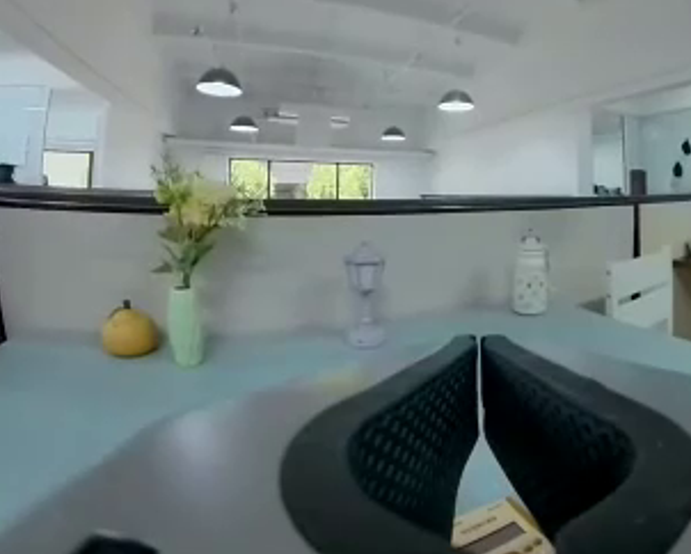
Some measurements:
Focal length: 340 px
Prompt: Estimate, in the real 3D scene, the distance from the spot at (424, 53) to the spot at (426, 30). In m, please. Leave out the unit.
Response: 0.72

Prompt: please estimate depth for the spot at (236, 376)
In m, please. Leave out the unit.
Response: 0.58

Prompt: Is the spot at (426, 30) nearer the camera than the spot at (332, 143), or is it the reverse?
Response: spot at (426, 30)

